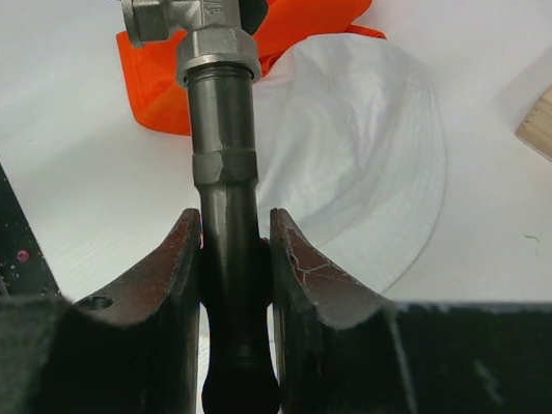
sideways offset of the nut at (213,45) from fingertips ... 0.6 centimeters left
